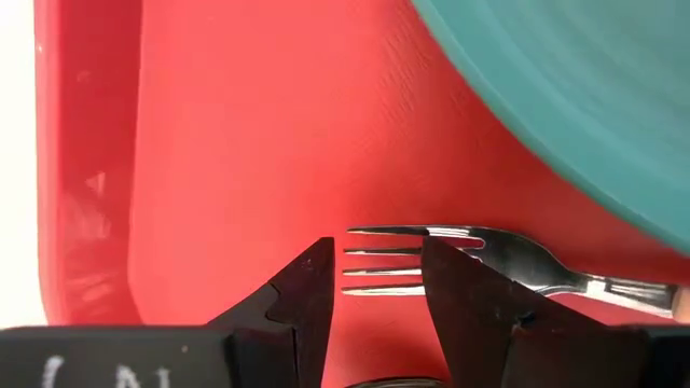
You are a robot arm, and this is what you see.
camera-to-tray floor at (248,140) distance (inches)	5
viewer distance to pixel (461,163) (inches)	4
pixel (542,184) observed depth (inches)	4
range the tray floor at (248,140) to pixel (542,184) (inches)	4
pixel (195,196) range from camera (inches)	5
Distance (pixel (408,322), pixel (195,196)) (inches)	3
